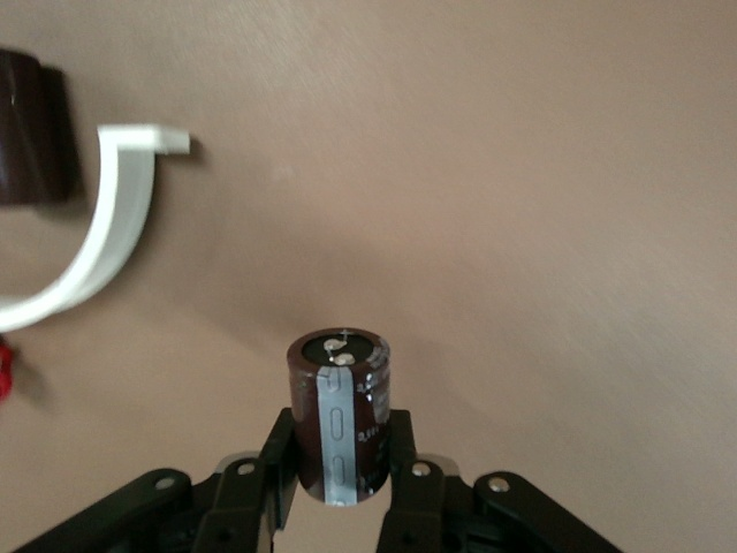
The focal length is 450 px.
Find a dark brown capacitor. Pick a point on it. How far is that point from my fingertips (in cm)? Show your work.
Where the fingertips would meet: at (344, 450), depth ≈ 16.4 cm
Dark brown capacitor: at (31, 179), depth ≈ 18.4 cm
Ahead = object depth - fingertip depth = 18.4 - 16.4 = 2.0 cm
Right of the fingertips ≈ -13.1 cm
Down from the fingertips ≈ -10.5 cm
Straight-line distance = √(ahead² + right² + down²) = √(2.0² + (-13.1)² + (-10.5)²) = 16.9 cm
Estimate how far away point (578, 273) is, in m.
0.19
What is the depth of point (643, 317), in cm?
19.4
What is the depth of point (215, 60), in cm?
18.4
